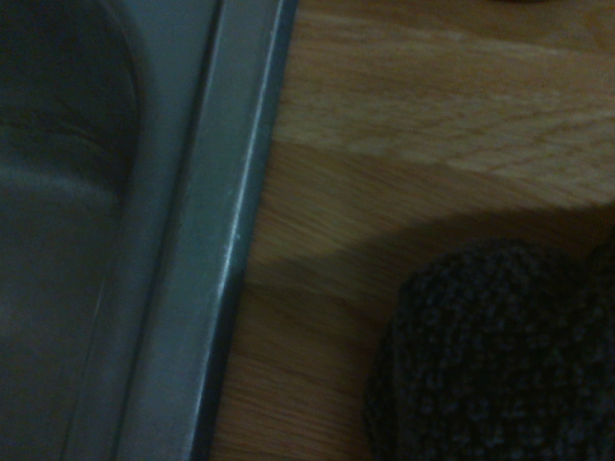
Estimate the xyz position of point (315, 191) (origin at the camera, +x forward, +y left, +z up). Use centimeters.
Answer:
(21.1, -0.3, 1.4)

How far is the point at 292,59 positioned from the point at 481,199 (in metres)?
0.085

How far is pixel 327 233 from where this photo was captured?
0.208 metres

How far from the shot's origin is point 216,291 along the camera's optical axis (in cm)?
19.4

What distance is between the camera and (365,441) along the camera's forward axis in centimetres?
19.4

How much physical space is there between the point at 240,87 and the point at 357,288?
8.1 cm

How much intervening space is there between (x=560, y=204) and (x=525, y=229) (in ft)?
0.050

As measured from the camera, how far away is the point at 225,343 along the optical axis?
19.6 centimetres

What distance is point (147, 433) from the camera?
0.186 metres

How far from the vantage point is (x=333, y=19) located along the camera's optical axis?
8.90 inches

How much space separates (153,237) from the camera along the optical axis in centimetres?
20.1

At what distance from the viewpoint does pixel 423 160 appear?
0.214 m

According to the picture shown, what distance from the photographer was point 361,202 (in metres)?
0.211

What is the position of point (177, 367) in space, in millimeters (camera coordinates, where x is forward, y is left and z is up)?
(190, 41, -43)

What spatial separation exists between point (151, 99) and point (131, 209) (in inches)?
1.62

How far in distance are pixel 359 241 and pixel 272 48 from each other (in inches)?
2.99

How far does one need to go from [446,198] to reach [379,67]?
0.055 meters

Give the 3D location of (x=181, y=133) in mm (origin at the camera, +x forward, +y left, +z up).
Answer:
(210, 44, 34)
